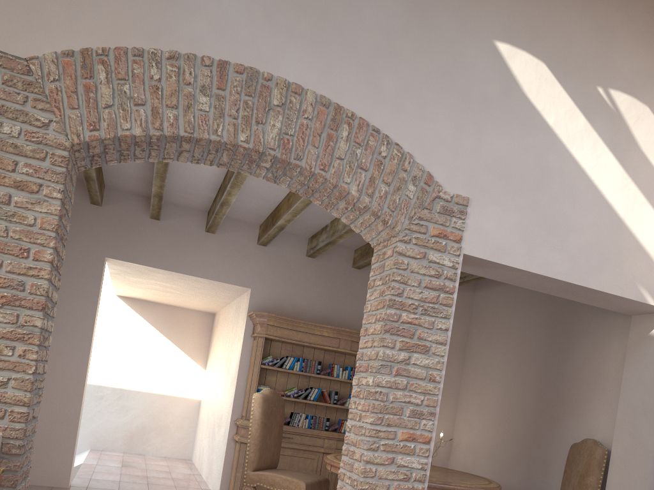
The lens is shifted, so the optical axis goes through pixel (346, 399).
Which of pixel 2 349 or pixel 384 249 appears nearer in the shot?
pixel 2 349

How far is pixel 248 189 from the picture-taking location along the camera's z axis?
497 cm

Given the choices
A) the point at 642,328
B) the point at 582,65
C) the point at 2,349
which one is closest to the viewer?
the point at 2,349

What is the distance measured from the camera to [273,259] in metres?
6.10

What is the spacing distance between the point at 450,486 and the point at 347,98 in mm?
2652

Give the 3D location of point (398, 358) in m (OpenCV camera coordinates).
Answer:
(0.31, -0.25, 3.44)

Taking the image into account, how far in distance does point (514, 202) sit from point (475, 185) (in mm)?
297

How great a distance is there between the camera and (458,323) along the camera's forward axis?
6899mm

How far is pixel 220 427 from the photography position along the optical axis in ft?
21.7

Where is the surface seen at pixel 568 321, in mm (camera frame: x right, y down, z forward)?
(2052, -720, 5365)

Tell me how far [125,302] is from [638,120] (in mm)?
6801

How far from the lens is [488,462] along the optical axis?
619cm

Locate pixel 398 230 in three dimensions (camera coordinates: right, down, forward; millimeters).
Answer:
(307, -994, 3405)

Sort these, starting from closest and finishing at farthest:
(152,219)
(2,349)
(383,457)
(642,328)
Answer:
(2,349), (383,457), (642,328), (152,219)

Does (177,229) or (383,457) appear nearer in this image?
(383,457)

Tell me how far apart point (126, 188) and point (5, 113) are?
2.90 metres

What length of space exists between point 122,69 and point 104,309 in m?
5.89

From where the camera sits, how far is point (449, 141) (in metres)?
3.51

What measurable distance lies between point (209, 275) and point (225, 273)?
0.16 meters

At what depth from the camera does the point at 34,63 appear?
8.94 feet

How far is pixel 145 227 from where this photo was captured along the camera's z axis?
5653 millimetres

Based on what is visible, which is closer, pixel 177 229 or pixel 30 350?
pixel 30 350

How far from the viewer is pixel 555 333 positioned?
550cm
